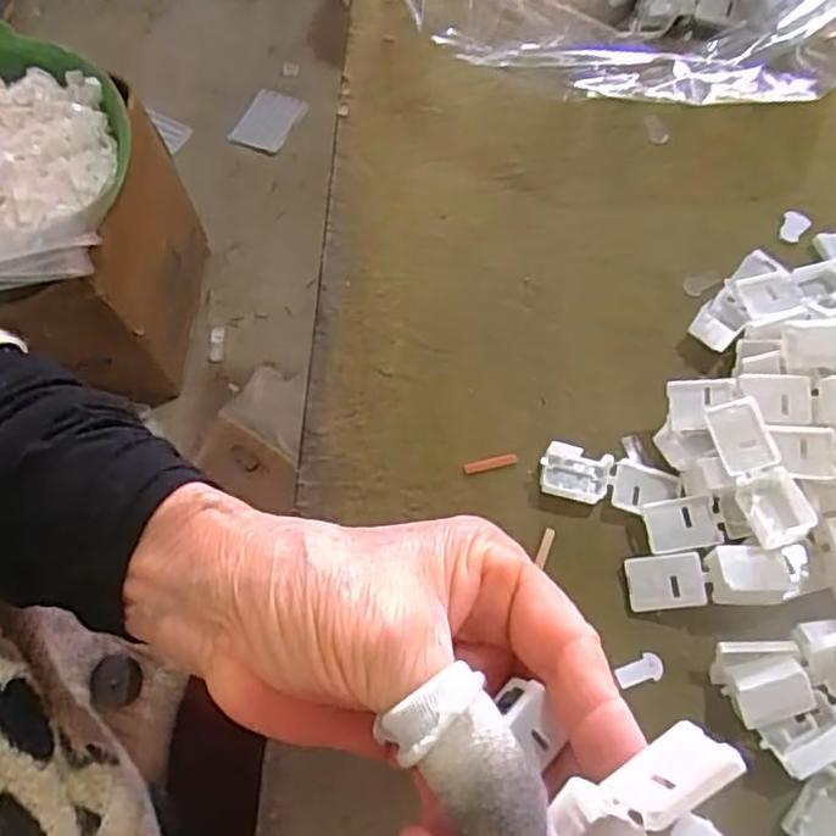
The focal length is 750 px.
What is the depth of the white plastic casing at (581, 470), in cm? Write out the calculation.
Edges: (539, 460), (612, 479)
Physical span ≈ 2.9 cm
Span in the image = √((612 − 539)² + (479 − 460)²) = 75 px
Depth = focal length × physical span / span in the image = 750 × 2.9 / 75 = 29.0 cm
